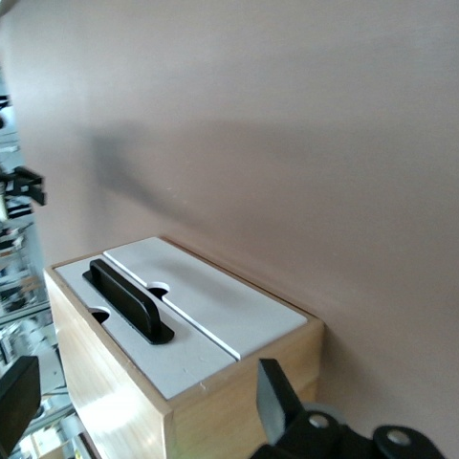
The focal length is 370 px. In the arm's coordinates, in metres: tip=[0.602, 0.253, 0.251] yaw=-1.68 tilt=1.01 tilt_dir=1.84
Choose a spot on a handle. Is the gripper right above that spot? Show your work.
Handle: at (128, 301)
Going straight down, the gripper lands at: (420, 228)
Offset right in the image ≈ -0.206 m
Offset up in the image ≈ -0.122 m
Image right, in the arm's axes = (cos(yaw), sin(yaw)) = (cos(-1.68), sin(-1.68)) = (-0.109, -0.994)
Image up, in the arm's axes = (-sin(yaw), cos(yaw)) = (0.994, -0.109)
Move = offset right × image right + offset up × image up = -0.206 × (-0.109, -0.994) + (-0.122) × (0.994, -0.109) = (-0.099, 0.218) m
New position = tip + move = (0.602, 0.253) + (-0.099, 0.218) = (0.503, 0.471) m
Distance to move = √((-0.099)² + 0.218²) = 0.239 m
Lined up (within 0.02 m)? 0.239 ≥ 0.02, so no
